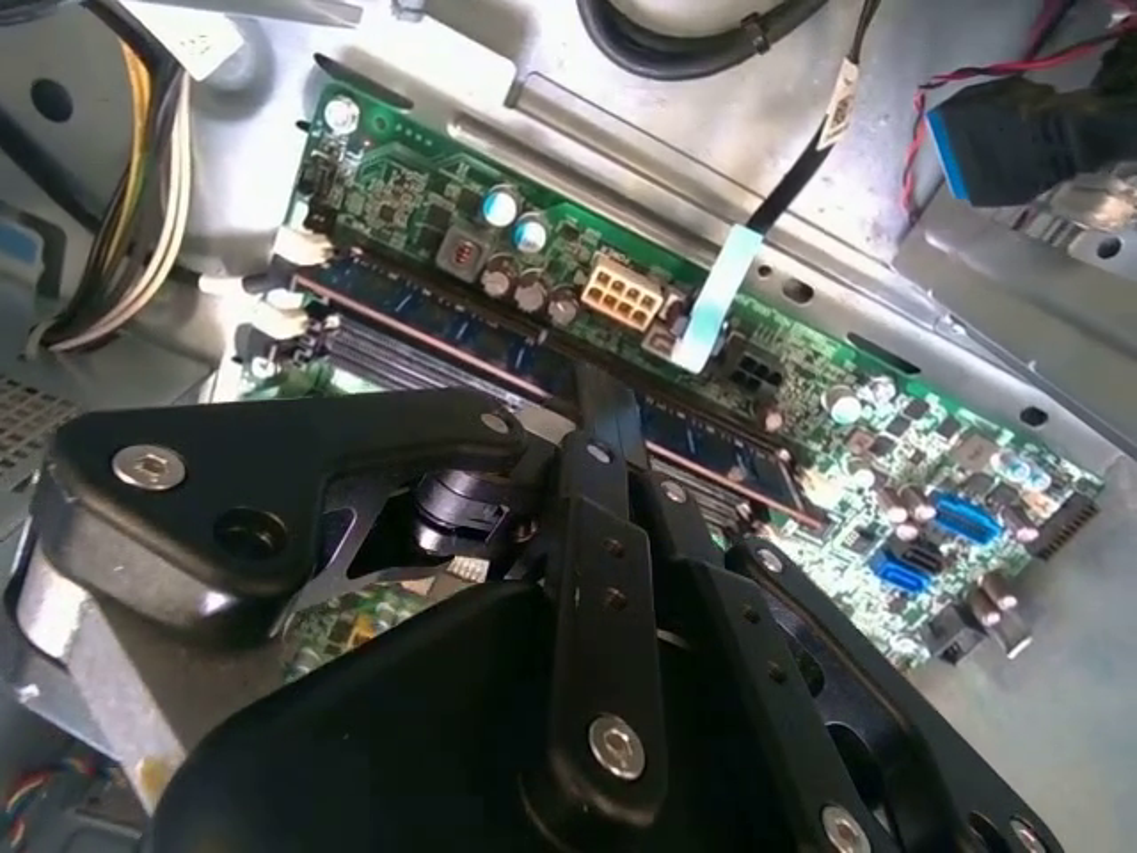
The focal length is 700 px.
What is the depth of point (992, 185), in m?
0.140
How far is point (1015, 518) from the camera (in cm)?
20.9
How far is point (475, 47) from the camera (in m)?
0.164
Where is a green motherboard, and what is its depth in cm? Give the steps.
Location: (926, 496)
Edges: (309, 139), (1010, 577)
Apparent span = √((1010 - 309)² + (577 - 139)²) = 827 px
Physical span ≈ 24.3 cm
Depth = focal length × physical span / apparent span = 700 × 24.3 / 827 = 20.6 cm
